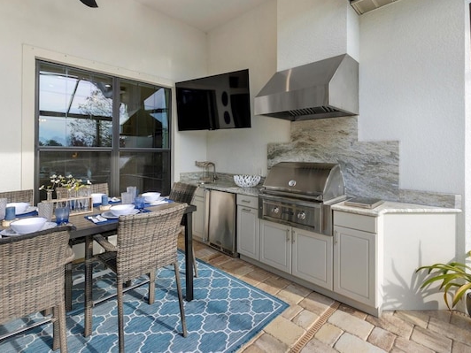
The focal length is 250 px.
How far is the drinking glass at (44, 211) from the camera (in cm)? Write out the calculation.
Endpoints: (48, 201), (48, 221)
True size ≈ 14.6 cm
Size in the image = 221 − 201 = 20 px
Distance = focal length × true size ÷ size in the image = 250 × 14.6 ÷ 20 = 182.5 cm
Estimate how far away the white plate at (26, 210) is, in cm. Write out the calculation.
Endpoints: (15, 212), (36, 208)
True size ≈ 17.5 cm
Size in the image = √((36 − 15)² + (212 − 208)²) = 21 px
Distance = focal length × true size ÷ size in the image = 250 × 17.5 ÷ 21 = 208.3 cm
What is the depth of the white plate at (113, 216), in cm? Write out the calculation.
Endpoints: (100, 214), (138, 213)
True size ≈ 29.1 cm
Size in the image = √((138 − 100)² + (214 − 213)²) = 38 px
Distance = focal length × true size ÷ size in the image = 250 × 29.1 ÷ 38 = 191.4 cm
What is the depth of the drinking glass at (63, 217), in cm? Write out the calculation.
Endpoints: (62, 206), (62, 224)
True size ≈ 12.7 cm
Size in the image = 224 − 206 = 18 px
Distance = focal length × true size ÷ size in the image = 250 × 12.7 ÷ 18 = 176.4 cm
